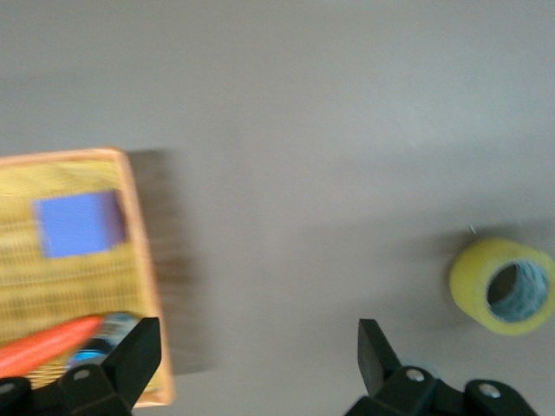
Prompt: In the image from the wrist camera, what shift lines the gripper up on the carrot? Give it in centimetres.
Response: 28.4 centimeters left / 12.2 centimeters down

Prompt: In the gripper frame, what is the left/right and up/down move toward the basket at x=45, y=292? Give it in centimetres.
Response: 27.8 centimeters left / 5.8 centimeters down

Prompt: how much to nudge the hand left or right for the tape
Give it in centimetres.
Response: 29.7 centimeters right

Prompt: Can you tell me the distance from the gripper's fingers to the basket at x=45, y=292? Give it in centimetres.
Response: 37.2 centimeters

